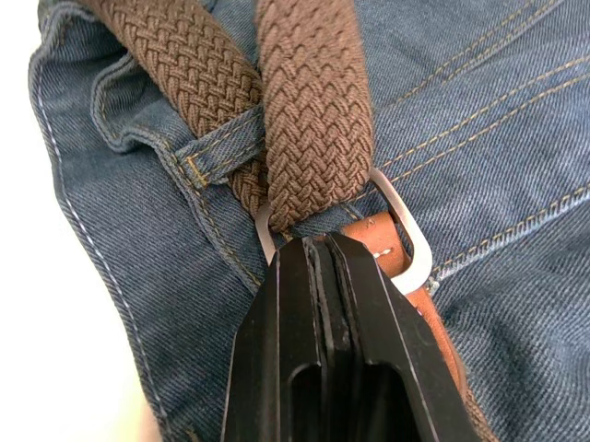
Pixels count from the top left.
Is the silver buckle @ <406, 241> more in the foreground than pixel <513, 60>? Yes
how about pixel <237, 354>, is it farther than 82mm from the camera No
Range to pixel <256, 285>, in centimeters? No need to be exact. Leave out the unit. 10
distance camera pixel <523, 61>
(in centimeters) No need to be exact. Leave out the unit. 12
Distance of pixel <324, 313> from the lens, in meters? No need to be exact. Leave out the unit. 0.06
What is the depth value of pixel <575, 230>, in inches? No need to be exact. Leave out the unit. 4
